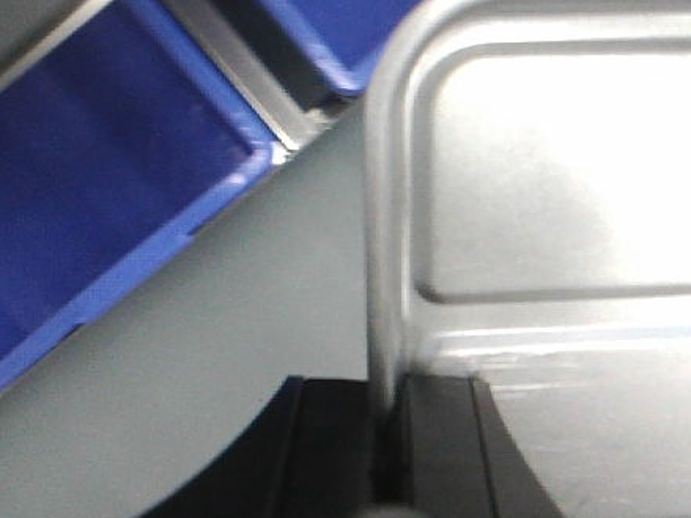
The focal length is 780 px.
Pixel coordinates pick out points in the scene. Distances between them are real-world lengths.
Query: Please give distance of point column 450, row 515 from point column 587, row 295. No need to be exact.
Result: approx. 7 cm
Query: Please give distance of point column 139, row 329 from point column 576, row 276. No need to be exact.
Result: approx. 85 cm
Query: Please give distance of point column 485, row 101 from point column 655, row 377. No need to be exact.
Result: approx. 6 cm
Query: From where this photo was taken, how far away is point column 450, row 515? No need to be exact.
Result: approx. 8 cm
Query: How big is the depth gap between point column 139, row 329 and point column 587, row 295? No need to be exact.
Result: approx. 79 cm
